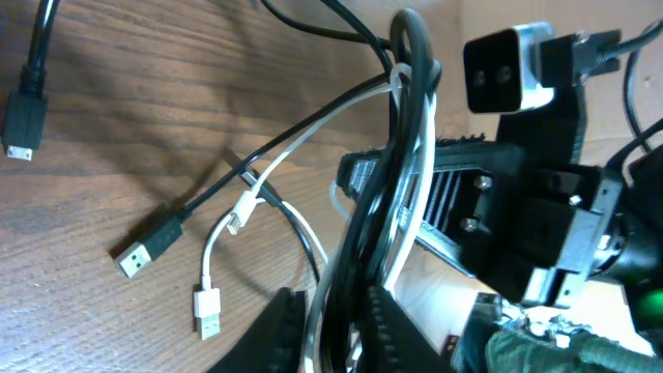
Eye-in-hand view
Horizontally, the plug at 205,296 is offset from the gripper to the left.
From the lens, the plug at 205,296 is about 19.5 centimeters away.
